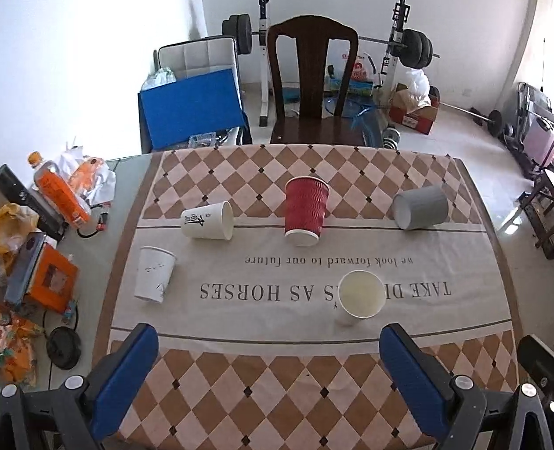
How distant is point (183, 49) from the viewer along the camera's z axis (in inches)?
42.17

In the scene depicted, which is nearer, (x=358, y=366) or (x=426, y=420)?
(x=426, y=420)

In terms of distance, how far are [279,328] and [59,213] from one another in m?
0.619

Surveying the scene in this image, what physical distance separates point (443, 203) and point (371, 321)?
0.281m

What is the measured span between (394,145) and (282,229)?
4.959 feet

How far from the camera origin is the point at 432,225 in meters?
0.509

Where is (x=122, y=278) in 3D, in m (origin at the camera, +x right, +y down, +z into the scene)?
(-0.313, 0.104, 0.474)

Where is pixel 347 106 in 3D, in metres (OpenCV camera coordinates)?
(0.518, -0.872, 1.791)

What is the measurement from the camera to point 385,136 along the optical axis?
1737 millimetres

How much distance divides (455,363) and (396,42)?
2.081 metres

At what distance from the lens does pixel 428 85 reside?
5.473 feet

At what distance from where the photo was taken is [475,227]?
53.6cm

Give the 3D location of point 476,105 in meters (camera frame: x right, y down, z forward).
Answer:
(2.157, -1.342, 2.112)

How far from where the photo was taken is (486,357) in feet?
1.190

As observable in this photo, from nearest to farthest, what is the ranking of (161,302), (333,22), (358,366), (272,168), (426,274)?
(358,366) → (161,302) → (426,274) → (272,168) → (333,22)

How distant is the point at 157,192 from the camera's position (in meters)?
0.602

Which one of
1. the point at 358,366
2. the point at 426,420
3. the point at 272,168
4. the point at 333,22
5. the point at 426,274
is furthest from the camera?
the point at 333,22

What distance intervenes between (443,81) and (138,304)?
2.911 meters

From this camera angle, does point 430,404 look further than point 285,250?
No

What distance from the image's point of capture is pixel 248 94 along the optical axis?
2.262 m

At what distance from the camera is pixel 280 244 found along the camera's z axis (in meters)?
0.516

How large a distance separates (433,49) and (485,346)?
8.195 feet
